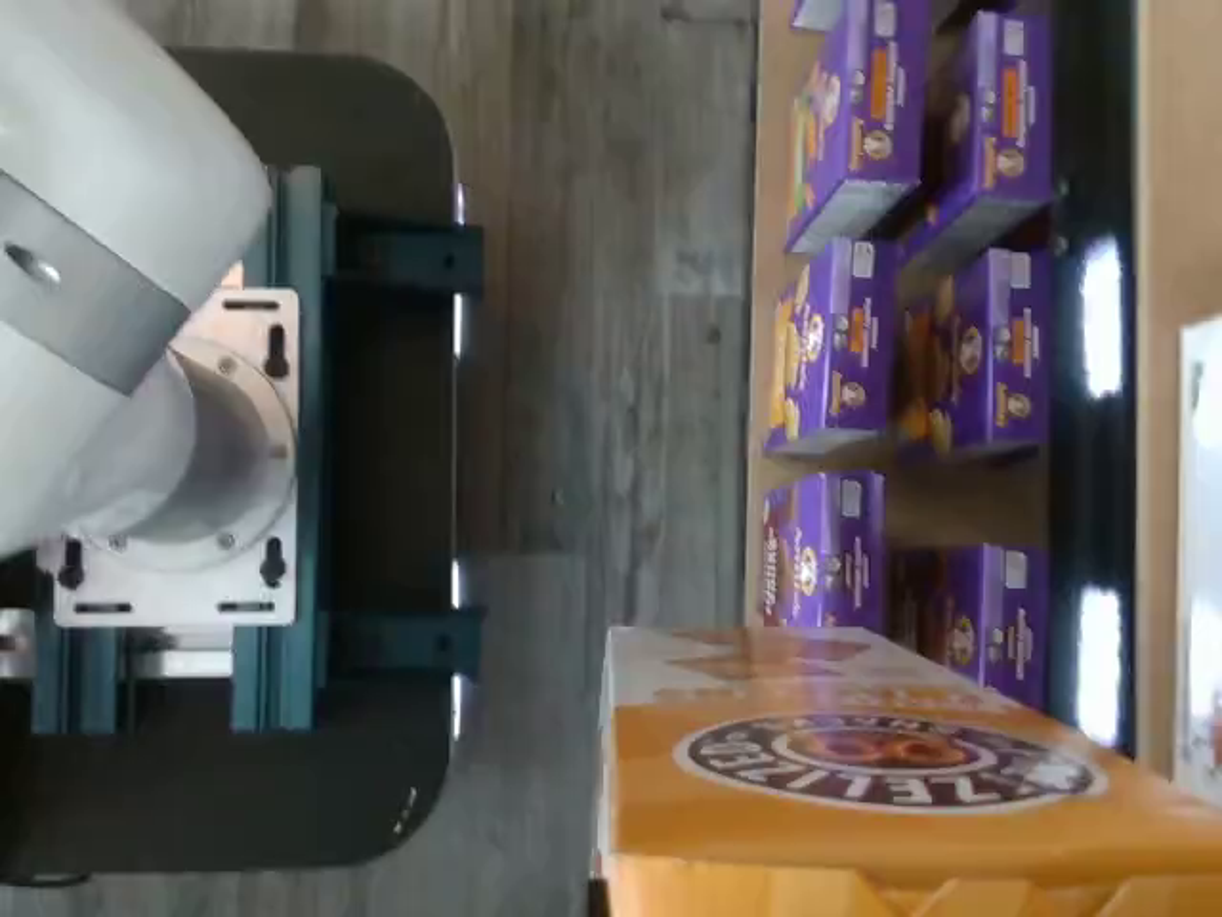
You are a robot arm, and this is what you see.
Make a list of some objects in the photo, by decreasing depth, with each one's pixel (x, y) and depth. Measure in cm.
1. purple snack box: [993, 102]; 84.0 cm
2. purple snack box: [990, 381]; 83.1 cm
3. purple snack box: [858, 115]; 82.9 cm
4. purple snack box: [980, 612]; 81.9 cm
5. purple snack box: [839, 346]; 81.5 cm
6. purple snack box: [823, 564]; 80.6 cm

